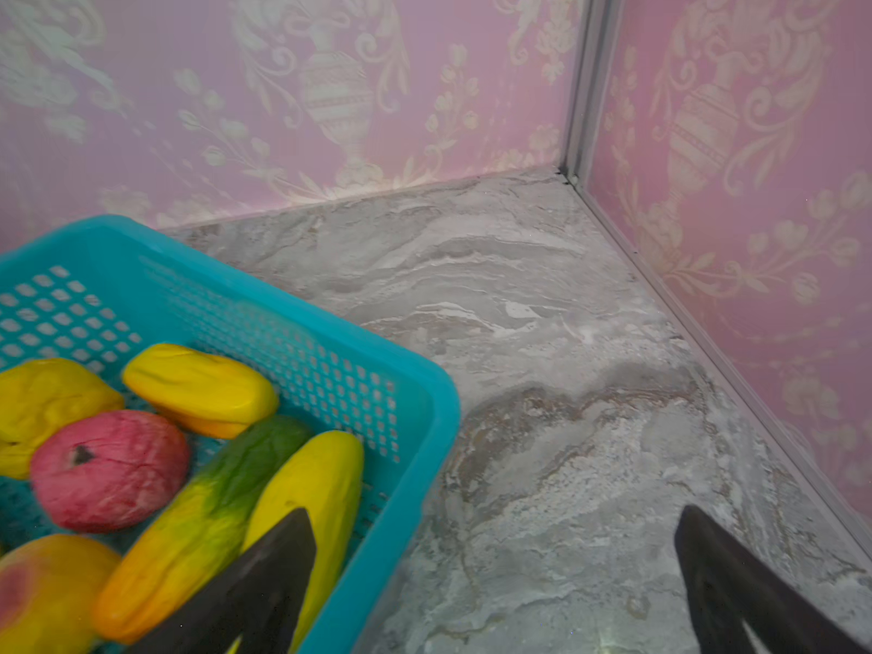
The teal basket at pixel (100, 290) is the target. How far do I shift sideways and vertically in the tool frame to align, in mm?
334 mm left, 31 mm down.
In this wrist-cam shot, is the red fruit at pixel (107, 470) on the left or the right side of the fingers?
Left.
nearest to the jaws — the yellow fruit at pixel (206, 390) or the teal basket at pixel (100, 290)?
The yellow fruit.
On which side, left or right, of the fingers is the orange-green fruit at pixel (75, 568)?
Left.
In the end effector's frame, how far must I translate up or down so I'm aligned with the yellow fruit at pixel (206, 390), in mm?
76 mm down.
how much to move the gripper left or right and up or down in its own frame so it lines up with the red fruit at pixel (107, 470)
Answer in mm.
233 mm left, 88 mm down.
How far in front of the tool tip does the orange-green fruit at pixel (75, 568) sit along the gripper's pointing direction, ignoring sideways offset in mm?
56 mm.
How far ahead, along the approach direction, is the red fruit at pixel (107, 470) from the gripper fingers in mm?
97 mm.
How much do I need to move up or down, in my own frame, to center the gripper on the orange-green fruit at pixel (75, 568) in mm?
111 mm down.
